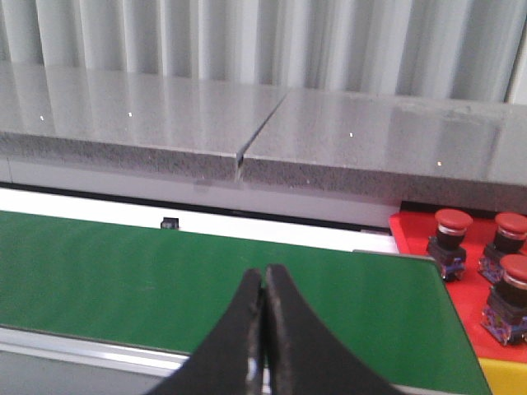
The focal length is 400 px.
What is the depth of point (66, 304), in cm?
29.5
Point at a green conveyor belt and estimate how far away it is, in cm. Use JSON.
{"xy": [145, 287], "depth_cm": 31.6}
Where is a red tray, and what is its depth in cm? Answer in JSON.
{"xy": [412, 228], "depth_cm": 54.2}
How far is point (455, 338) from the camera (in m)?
0.29
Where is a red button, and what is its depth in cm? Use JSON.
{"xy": [453, 218], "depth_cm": 43.6}
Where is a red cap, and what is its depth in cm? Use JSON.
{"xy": [515, 262], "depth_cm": 36.4}
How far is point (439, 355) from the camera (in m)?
0.27
